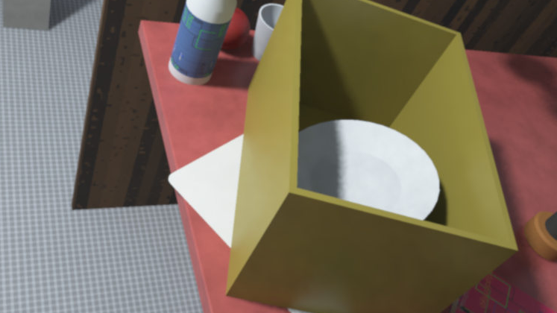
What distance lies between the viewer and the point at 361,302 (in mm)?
714

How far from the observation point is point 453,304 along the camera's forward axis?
82.1 cm

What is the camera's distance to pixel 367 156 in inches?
31.30

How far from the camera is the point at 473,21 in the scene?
5.214ft

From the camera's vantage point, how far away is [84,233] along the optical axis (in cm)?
172.3

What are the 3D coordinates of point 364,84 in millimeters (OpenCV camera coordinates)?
(139, -115, 942)

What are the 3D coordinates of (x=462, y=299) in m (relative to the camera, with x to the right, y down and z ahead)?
(0.256, 0.199, 0.809)

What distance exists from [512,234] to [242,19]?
21.86 inches

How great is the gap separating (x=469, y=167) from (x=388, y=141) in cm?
11.7

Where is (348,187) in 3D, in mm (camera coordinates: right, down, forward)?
(90, 40, 751)

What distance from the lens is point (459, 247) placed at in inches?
24.30

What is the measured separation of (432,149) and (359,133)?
116 mm

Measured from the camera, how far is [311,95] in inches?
37.95

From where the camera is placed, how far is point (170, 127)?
0.85 meters

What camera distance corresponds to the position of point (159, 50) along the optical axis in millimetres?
949

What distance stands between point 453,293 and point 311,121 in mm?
382

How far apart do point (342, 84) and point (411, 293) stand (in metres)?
0.38
